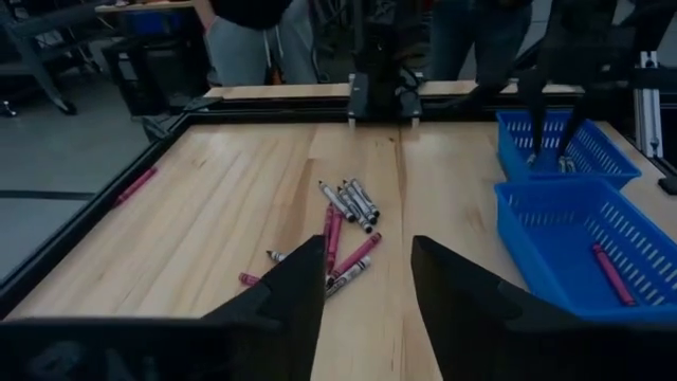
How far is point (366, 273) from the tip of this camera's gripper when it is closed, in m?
0.24

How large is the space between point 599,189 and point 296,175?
359 mm

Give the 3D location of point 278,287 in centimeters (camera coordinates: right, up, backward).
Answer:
(-1.3, -1.9, -7.0)

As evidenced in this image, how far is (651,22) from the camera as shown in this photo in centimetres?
46.7

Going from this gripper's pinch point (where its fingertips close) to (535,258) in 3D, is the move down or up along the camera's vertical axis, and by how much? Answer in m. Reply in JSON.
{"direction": "down", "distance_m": 0.035}

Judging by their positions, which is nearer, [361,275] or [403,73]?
[361,275]

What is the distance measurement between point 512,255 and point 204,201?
0.38 metres

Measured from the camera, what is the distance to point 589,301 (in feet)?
0.99

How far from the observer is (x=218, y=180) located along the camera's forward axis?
49.6 cm

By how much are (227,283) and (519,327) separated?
33.2 cm

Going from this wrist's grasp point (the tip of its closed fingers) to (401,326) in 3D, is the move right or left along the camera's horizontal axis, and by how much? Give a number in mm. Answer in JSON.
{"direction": "right", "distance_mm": 43}

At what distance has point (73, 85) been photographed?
337.5cm

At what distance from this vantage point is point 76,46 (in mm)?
3254

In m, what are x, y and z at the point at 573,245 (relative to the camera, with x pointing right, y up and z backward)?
(0.242, -0.054, -0.352)

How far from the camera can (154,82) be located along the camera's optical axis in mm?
2573

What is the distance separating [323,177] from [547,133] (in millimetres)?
323

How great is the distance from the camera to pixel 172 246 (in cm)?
39.6

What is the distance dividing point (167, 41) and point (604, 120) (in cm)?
282.4

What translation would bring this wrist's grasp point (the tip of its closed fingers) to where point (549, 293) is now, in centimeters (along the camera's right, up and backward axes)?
(15.4, -6.0, -15.7)

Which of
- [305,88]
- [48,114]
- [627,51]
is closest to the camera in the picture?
[627,51]

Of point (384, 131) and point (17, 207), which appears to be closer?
point (384, 131)

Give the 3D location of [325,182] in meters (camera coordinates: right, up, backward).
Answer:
(-0.021, 0.015, -0.473)

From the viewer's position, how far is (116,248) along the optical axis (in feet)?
1.31

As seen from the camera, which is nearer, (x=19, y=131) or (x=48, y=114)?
(x=19, y=131)

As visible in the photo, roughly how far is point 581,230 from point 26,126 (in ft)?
12.00

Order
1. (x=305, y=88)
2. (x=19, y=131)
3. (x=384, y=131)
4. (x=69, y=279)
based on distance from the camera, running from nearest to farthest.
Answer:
(x=69, y=279) → (x=384, y=131) → (x=305, y=88) → (x=19, y=131)

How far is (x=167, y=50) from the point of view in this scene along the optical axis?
242.8 centimetres
